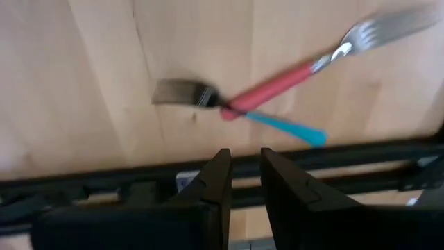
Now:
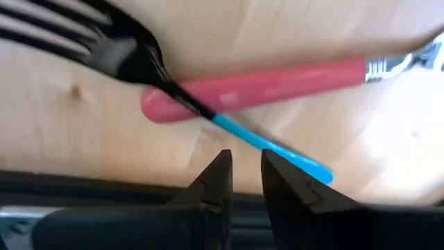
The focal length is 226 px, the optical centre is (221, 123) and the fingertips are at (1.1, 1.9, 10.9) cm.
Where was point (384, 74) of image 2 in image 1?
[323, 66]
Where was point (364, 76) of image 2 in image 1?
[313, 71]
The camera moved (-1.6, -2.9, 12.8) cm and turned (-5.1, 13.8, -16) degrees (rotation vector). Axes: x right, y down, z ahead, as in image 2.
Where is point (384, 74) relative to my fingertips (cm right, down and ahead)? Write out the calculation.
Match in image 1: (323, 66)
Lens distortion: small
Corrected for the turn = (323, 66) rotated by (5.1, -13.8, 16) degrees = (278, 71)
Disparity in x = 278 - 384 = -106 px
Pixels from centre = 278 - 221 = 57 px
Depth = (focal length · move right - pixels from centre · move ahead) / disparity = (226 · (-1.6) - 57 · 12.8) / (-106) = (-361.6 - 729.6) / (-106) = -1091.2 / (-106) = 10.3 cm
Right of the camera = (x - centre x) · depth / focal length = (384 - 221) · 10.3 / 226 = 7.4 cm
Down from the camera = (y - centre y) · depth / focal length = (74 - 123) · 10.3 / 226 = -2.2 cm
Offset = (right, down, depth) - fingertips = (7.4, -2.2, 10.3) - (1.1, 1.9, 10.9) = (6.3, -4.1, -0.6) cm
Is that point where the fingertips would close? no
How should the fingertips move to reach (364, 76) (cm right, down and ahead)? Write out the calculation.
Match in image 1: (313, 71)
Lens distortion: small
Corrected for the turn = (313, 71) rotated by (5.1, -13.8, 16) degrees = (269, 73)
Disparity in x = 269 - 364 = -95 px
Pixels from centre = 269 - 221 = 48 px
Depth = (focal length · move right - pixels from centre · move ahead) / disparity = (226 · (-1.6) - 48 · 12.8) / (-95) = (-361.6 - 614.4) / (-95) = -976 / (-95) = 10.3 cm
Right of the camera = (x - centre x) · depth / focal length = (364 - 221) · 10.3 / 226 = 6.5 cm
Down from the camera = (y - centre y) · depth / focal length = (76 - 123) · 10.3 / 226 = -2.1 cm
Offset = (right, down, depth) - fingertips = (6.5, -2.1, 10.3) - (1.1, 1.9, 10.9) = (5.4, -4.0, -0.6) cm
Is that point where the fingertips would close? no
